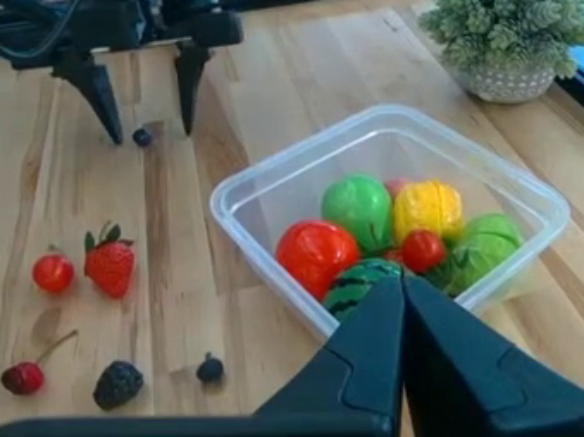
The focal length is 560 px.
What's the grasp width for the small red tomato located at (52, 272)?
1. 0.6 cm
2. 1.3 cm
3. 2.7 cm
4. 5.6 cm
3

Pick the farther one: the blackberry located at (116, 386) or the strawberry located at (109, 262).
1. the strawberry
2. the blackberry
1

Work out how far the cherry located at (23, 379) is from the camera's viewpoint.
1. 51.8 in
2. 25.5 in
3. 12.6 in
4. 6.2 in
3

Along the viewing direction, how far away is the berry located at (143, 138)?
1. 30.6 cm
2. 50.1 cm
2

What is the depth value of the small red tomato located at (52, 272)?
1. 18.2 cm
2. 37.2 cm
2

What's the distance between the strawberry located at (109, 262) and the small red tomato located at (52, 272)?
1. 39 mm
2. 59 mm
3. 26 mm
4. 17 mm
1

